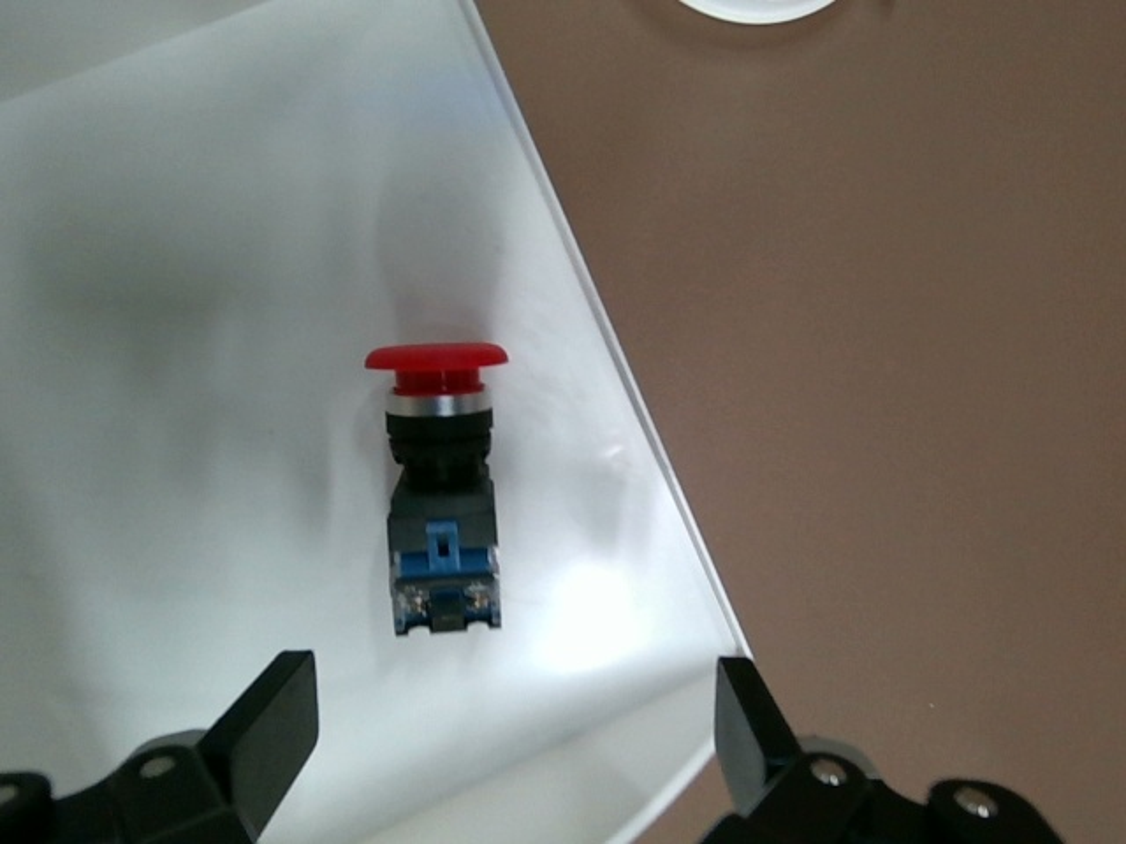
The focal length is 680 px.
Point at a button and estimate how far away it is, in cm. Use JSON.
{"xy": [437, 487], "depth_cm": 18.7}
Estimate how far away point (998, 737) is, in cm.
40.2
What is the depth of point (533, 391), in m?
0.294
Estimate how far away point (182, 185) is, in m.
0.262
